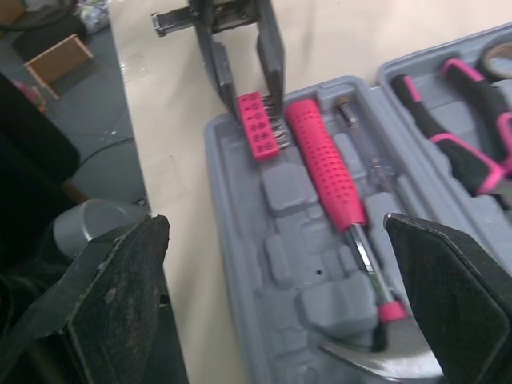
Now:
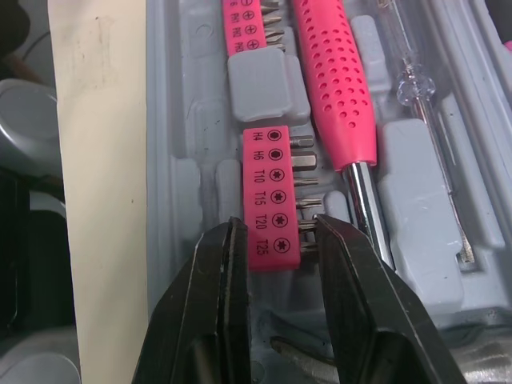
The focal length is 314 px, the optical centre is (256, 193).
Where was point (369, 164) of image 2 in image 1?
[361, 224]
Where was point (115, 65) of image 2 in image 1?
[185, 185]
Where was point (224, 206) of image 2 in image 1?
[275, 263]
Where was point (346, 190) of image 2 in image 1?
[349, 243]
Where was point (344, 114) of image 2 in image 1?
[339, 196]
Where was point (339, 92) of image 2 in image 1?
[333, 183]
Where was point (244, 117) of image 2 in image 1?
[278, 207]
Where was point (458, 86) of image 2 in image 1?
[405, 169]
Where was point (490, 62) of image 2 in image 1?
[421, 151]
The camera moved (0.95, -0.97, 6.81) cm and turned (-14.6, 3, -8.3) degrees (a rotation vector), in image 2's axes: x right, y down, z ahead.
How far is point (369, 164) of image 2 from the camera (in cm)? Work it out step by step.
Same point in image 1: (361, 224)
Lens distortion: small
Corrected for the turn = (361, 224) rotated by (14.6, -3, 8.3) degrees = (343, 157)
Disparity in x = 343 - 369 = -26 px
Pixels from centre = 343 - 256 = 87 px
Depth = (focal length * move right - pixels from centre * move ahead) / disparity = (314 * 0.95 - 87 * 6.81) / (-26) = (298.3 - 592.47) / (-26) = -294.17 / (-26) = 11.3 cm
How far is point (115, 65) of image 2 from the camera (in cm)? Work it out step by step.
Same point in image 1: (185, 185)
Lens distortion: small
Corrected for the turn = (185, 185) rotated by (14.6, -3, 8.3) degrees = (172, 90)
Disparity in x = 172 - 115 = 57 px
Pixels from centre = 172 - 256 = -84 px
Depth = (focal length * move right - pixels from centre * move ahead) / disparity = (314 * 0.95 - (-84) * 6.81) / 57 = (298.3 - (-572.04)) / 57 = 870.34 / 57 = 15.3 cm
